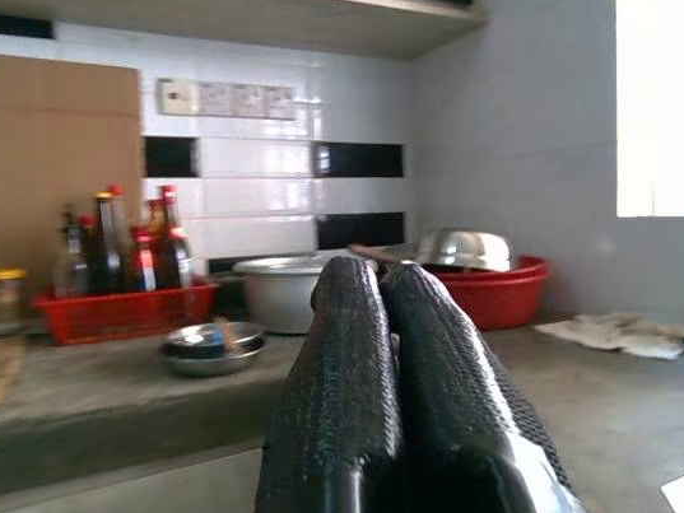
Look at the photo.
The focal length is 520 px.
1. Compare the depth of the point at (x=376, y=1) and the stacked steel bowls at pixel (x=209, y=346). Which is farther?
the point at (x=376, y=1)
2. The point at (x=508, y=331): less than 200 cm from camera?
yes
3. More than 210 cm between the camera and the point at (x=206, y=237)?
no
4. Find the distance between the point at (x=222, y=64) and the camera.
roughly 118.0 cm
